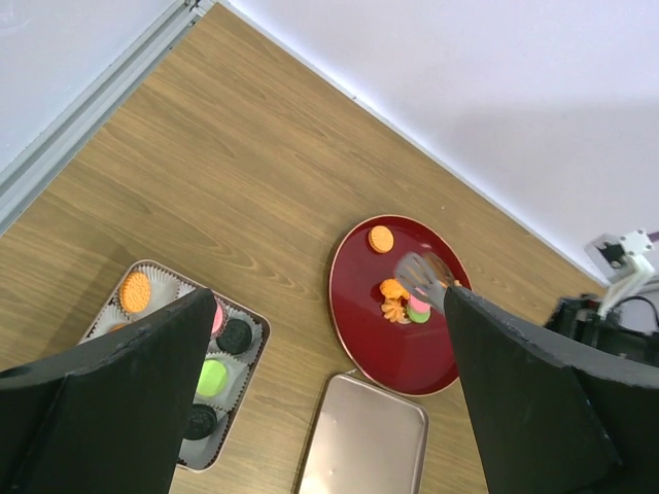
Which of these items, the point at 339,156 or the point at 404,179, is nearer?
the point at 339,156

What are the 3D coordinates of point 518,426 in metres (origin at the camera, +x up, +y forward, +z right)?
(-0.041, 0.092, 0.043)

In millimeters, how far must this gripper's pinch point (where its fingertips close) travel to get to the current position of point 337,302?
474

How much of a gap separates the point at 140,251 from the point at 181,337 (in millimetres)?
440

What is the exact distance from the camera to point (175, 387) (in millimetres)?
113

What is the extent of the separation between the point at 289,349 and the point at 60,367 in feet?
1.640

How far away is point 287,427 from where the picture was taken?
527mm

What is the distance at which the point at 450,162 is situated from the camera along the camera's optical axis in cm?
85.8

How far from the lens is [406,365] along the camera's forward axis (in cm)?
64.3

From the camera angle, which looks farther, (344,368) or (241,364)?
(344,368)

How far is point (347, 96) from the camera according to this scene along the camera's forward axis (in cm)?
78.2

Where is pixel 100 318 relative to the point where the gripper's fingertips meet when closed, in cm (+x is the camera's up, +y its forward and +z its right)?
(-6.0, 30.1, -26.1)

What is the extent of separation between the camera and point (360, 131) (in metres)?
0.770

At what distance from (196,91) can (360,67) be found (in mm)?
308

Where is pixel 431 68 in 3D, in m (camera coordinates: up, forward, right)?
(0.319, 0.703, 0.174)

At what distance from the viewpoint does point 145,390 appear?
96 mm

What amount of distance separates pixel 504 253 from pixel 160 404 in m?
0.859

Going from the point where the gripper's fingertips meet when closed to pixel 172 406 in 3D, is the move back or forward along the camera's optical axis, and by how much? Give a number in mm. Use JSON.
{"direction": "back", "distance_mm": 38}

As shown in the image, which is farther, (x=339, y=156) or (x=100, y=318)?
(x=339, y=156)

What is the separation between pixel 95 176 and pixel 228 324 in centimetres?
25.5

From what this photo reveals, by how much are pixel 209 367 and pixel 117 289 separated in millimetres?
141

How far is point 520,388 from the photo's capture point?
90 millimetres

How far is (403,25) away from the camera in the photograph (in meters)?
0.658

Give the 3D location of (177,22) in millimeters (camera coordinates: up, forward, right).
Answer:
(382, 668, -261)

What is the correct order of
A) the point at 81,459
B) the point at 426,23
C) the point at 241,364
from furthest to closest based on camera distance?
1. the point at 426,23
2. the point at 241,364
3. the point at 81,459

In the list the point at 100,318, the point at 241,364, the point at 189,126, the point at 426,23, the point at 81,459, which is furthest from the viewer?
the point at 426,23

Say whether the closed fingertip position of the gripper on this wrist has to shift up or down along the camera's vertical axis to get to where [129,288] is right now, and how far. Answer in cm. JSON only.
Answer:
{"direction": "down", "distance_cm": 2.6}
